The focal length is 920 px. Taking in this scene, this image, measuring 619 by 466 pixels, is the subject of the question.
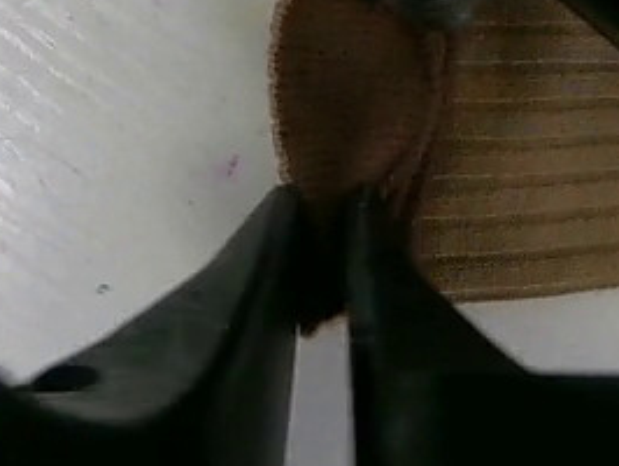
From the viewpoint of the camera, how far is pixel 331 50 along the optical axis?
15.0cm

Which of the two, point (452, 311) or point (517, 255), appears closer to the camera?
point (452, 311)

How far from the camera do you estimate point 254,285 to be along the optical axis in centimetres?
10.4

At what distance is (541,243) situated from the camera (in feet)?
0.537

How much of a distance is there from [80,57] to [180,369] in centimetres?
8.9

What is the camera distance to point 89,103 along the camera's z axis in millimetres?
156

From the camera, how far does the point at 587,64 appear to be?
15.9cm

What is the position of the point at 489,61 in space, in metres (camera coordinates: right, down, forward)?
(0.032, -0.030, 0.158)

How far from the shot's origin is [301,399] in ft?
0.554

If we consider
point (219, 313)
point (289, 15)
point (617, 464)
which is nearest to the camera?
point (617, 464)

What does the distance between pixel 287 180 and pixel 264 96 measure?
16mm

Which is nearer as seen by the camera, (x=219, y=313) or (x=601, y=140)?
(x=219, y=313)

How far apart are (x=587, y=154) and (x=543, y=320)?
0.105ft

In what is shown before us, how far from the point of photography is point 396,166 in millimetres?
157

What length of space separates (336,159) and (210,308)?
2.39 inches

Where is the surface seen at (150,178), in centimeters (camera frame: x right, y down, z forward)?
(-2.7, -1.0, 16.0)

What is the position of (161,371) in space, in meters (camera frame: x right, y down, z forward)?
(-0.012, 0.011, 0.081)

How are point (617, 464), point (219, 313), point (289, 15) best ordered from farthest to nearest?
point (289, 15), point (219, 313), point (617, 464)

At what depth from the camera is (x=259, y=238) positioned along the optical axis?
12.1 centimetres

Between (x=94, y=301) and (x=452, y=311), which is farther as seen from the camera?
(x=94, y=301)

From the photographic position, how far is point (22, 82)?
155 mm

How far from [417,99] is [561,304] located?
0.049m
